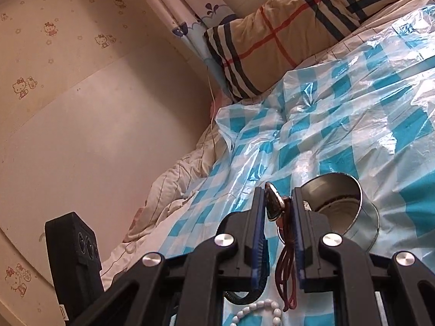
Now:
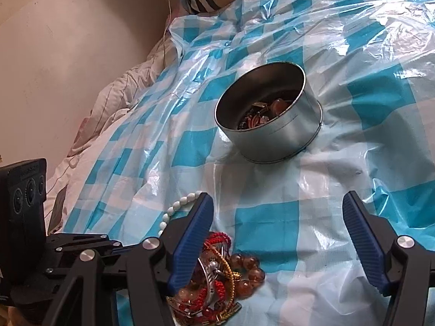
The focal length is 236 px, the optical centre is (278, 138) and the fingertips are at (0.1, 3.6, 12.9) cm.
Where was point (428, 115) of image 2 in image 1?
out of view
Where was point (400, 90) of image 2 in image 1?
out of view
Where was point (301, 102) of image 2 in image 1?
[360, 216]
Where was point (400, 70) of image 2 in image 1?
out of view
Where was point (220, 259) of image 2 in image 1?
out of view
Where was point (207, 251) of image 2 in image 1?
out of view
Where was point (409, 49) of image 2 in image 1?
out of view
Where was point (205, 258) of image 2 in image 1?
out of view
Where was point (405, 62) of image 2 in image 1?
out of view
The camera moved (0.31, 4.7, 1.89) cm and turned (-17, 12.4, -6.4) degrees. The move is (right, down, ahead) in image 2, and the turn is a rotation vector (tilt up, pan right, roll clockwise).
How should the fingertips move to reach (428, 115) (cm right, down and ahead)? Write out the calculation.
In image 1: out of view, so can't triangulate
Estimated depth ≈ 13.7 cm
Right of the camera ≈ 10.3 cm
Down from the camera ≈ -1.6 cm
Offset = (right, down, depth) − fingertips = (10.3, -1.6, 13.7) − (0.1, 3.6, 12.9) = (10.2, -5.2, 0.8) cm
If I closed now, would that point be between the fingertips? no
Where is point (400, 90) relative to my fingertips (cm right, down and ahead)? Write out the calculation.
In image 1: out of view, so can't triangulate
Estimated depth ≈ 15.8 cm
Right of the camera ≈ 9.2 cm
Down from the camera ≈ -3.6 cm
Offset = (right, down, depth) − fingertips = (9.2, -3.6, 15.8) − (0.1, 3.6, 12.9) = (9.1, -7.2, 2.9) cm
If I closed now, would that point be between the fingertips? no
